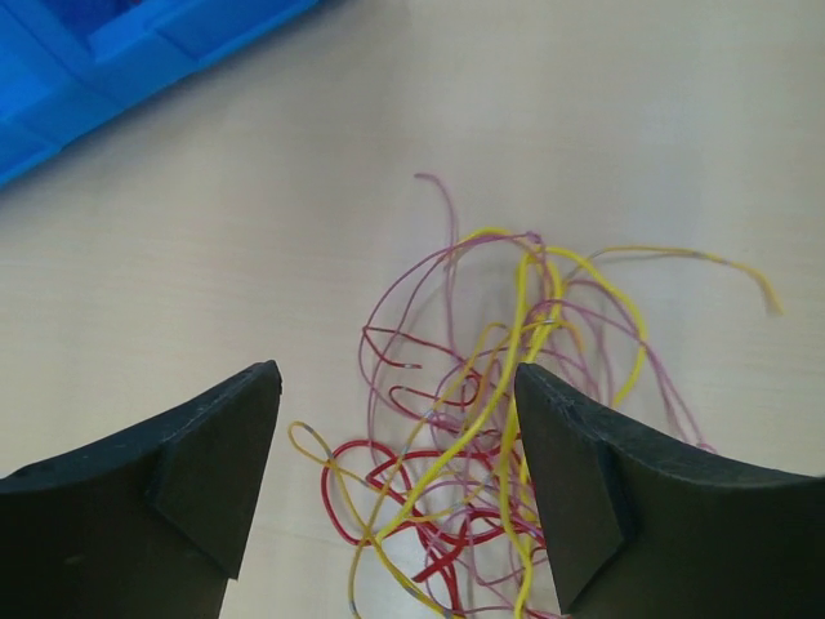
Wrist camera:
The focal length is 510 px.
Prompt: Give the depth of the blue bin near (81, 61) relative to the camera. (Unit: meters)
Response: around 0.217 m

Prompt: is the gripper right of the blue bin near (81, 61)
Return a boolean.
Response: true

